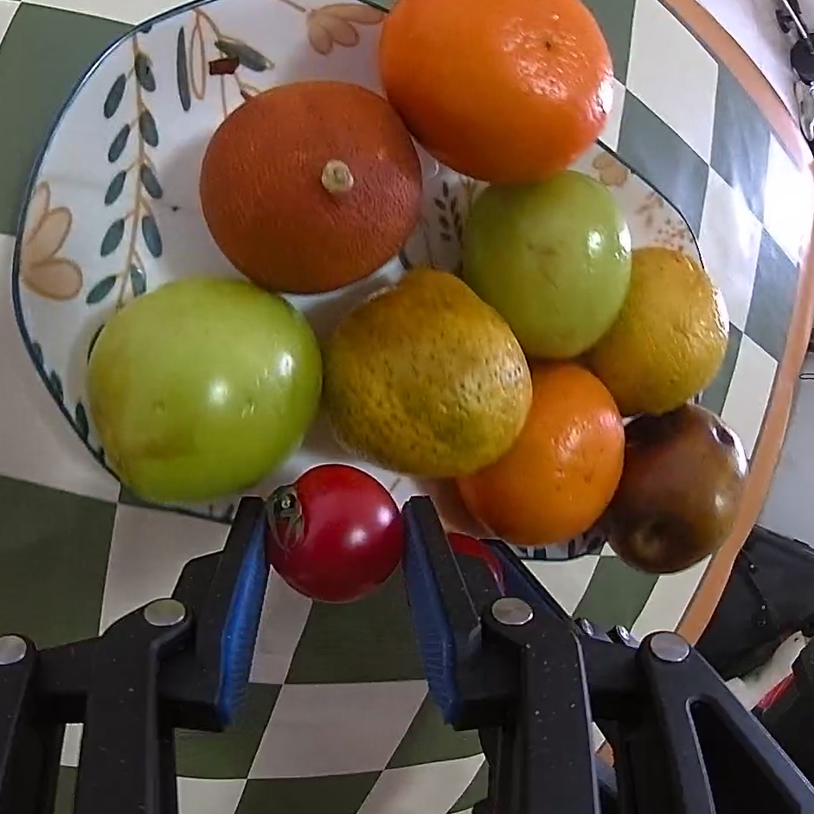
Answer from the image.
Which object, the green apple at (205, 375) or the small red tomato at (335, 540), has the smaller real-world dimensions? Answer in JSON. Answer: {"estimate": "small red tomato"}
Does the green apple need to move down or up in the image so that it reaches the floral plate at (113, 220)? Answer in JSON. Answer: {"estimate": "up"}
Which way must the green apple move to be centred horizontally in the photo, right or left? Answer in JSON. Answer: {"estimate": "right"}
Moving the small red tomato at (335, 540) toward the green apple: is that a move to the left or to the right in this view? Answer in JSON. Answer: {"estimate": "left"}
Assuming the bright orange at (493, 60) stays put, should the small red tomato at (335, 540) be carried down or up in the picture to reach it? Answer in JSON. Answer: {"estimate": "up"}
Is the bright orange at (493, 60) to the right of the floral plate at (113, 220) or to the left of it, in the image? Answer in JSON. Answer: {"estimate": "right"}
